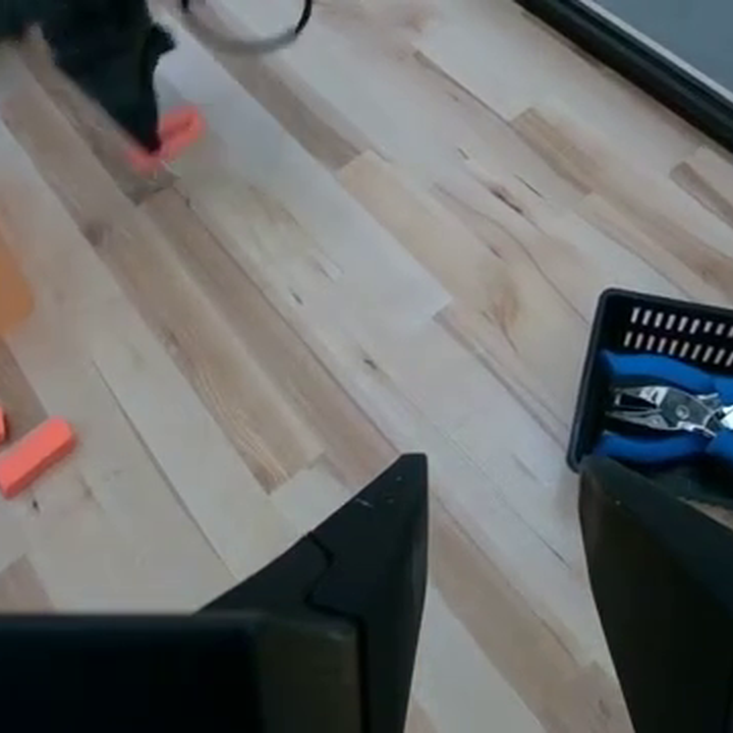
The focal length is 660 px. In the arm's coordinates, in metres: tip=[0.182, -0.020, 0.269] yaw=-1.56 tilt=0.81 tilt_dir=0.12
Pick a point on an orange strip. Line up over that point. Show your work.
Orange strip: pixel (45, 446)
Spot straight below the gripper: (519, 625)
Error right in the picture: about -0.302 m
Error up in the picture: about 0.107 m
Picture right, in the arm's axes = (cos(yaw), sin(yaw)) = (cos(-1.56), sin(-1.56)) = (0.011, -1.000)
Picture up, in the arm's axes = (-sin(yaw), cos(yaw)) = (1.000, 0.011)
Move = error right * picture right + error up * picture up = -0.302 * (0.011, -1.000) + 0.107 * (1.000, 0.011) = (0.104, 0.303) m
Goal = tip + move = (0.182, -0.020) + (0.104, 0.303) = (0.286, 0.283) m
Length of the move = sqrt(0.104^2 + 0.303^2) = 0.320 m
Already lined up (within 0.02 m)? 0.320 >= 0.02, so no
